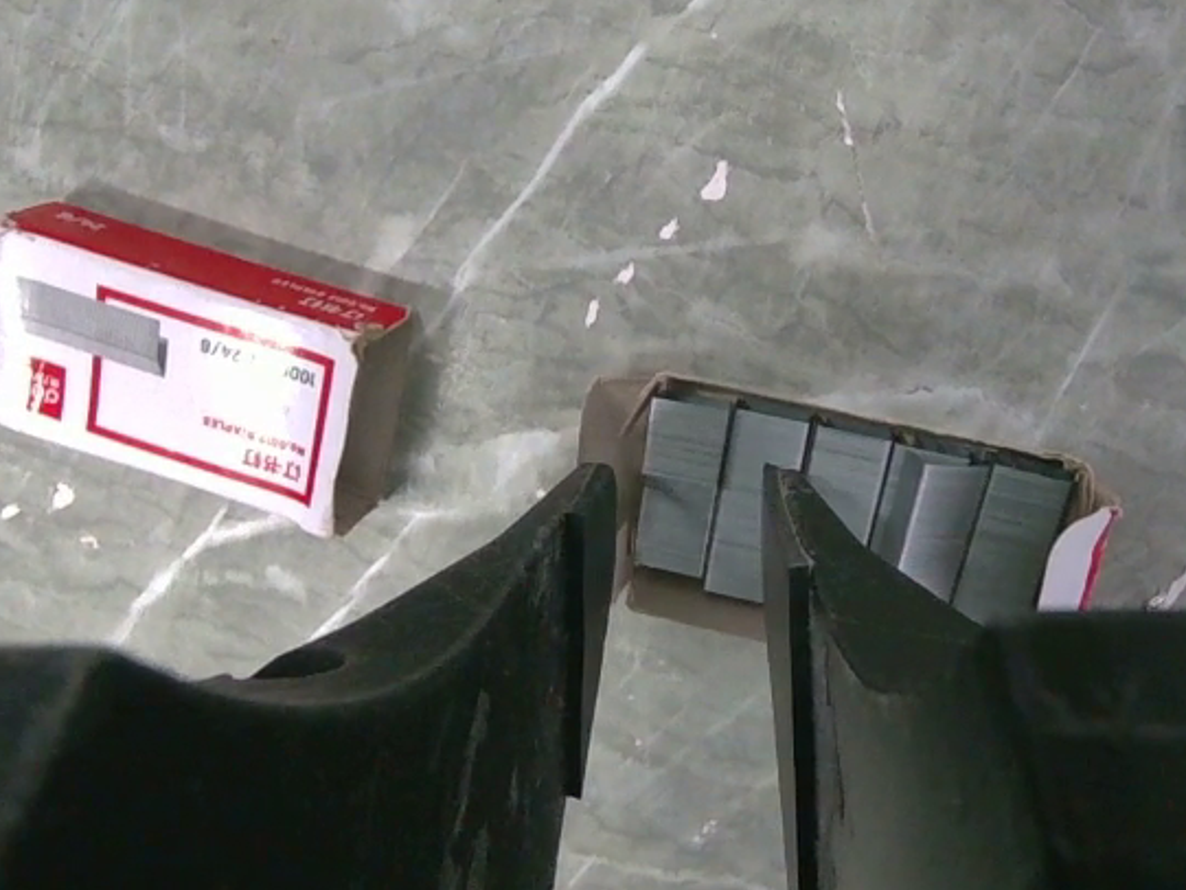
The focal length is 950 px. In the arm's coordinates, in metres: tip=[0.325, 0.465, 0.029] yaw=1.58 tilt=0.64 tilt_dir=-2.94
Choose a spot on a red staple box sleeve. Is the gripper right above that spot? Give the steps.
Red staple box sleeve: pixel (172, 362)
Spot straight below the gripper: (697, 466)
Offset right in the image ≈ -0.087 m
Offset up in the image ≈ 0.018 m
Image right, in the arm's axes = (cos(yaw), sin(yaw)) = (cos(1.58), sin(1.58)) = (-0.009, 1.000)
Image up, in the arm's axes = (-sin(yaw), cos(yaw)) = (-1.000, -0.009)
Move = offset right × image right + offset up × image up = -0.087 × (-0.009, 1.000) + 0.018 × (-1.000, -0.009) = (-0.017, -0.087) m
Goal = tip + move = (0.325, 0.465) + (-0.017, -0.087) = (0.308, 0.378) m
Distance to move = √((-0.017)² + (-0.087)²) = 0.089 m
Lined up (within 0.02 m)? 0.089 ≥ 0.02, so no
